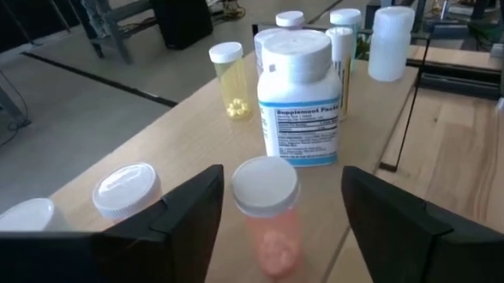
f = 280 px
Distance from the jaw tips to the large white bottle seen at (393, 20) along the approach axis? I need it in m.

0.161 m

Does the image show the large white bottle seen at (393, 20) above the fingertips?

yes

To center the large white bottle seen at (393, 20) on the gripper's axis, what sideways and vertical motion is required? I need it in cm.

10.2 cm right and 6.4 cm up

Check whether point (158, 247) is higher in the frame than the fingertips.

no

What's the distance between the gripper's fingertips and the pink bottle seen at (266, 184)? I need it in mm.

10 mm

